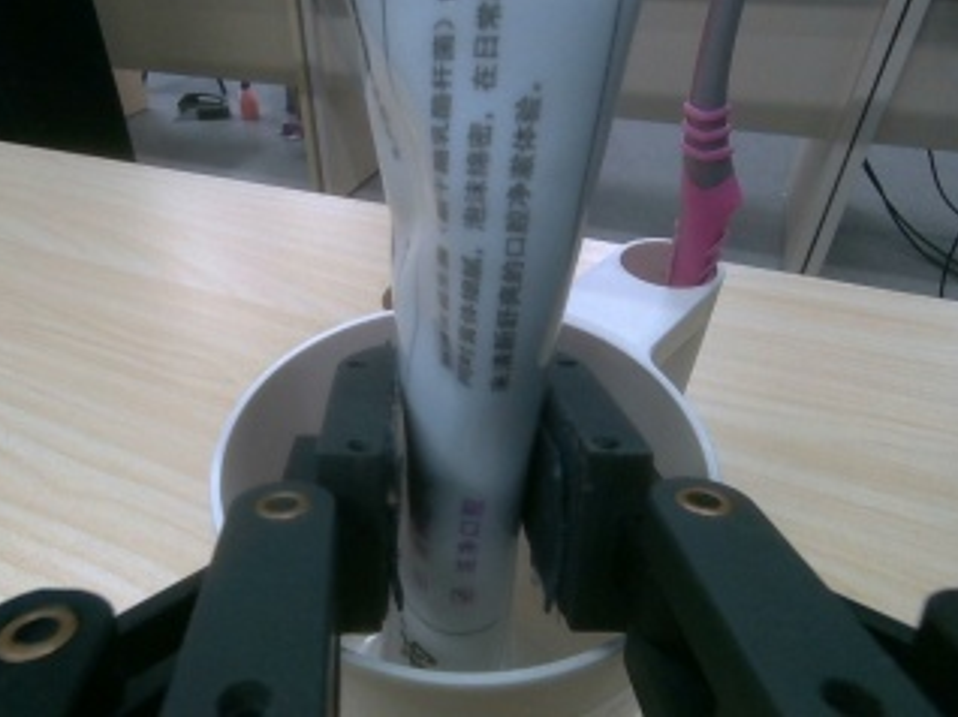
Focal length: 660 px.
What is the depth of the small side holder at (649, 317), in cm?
13.0
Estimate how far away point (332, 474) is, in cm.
7.2
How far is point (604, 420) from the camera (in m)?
0.078
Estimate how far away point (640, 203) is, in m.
1.765
